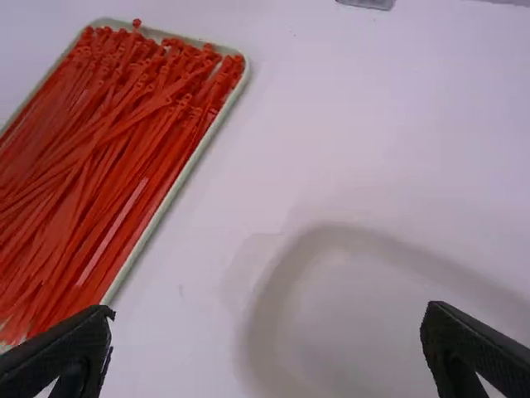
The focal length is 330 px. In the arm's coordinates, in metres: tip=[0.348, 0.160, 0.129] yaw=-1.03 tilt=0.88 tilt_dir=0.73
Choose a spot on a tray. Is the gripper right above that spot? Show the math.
Tray: at (153, 33)
Going straight down, the gripper lands at: (318, 333)
Offset right in the image ~ -0.178 m
Offset up in the image ~ 0.345 m
Image right, in the arm's axes = (cos(yaw), sin(yaw)) = (cos(-1.03), sin(-1.03)) = (0.515, -0.857)
Image up, in the arm's axes = (-sin(yaw), cos(yaw)) = (0.857, 0.515)
Move = offset right * image right + offset up * image up = -0.178 * (0.515, -0.857) + 0.345 * (0.857, 0.515) = (0.204, 0.330) m
New position = tip + move = (0.348, 0.160) + (0.204, 0.330) = (0.552, 0.490) m
Length of the move = sqrt(0.204**2 + 0.330**2) = 0.388 m
Lined up (within 0.02 m)? 0.388 >= 0.02, so no
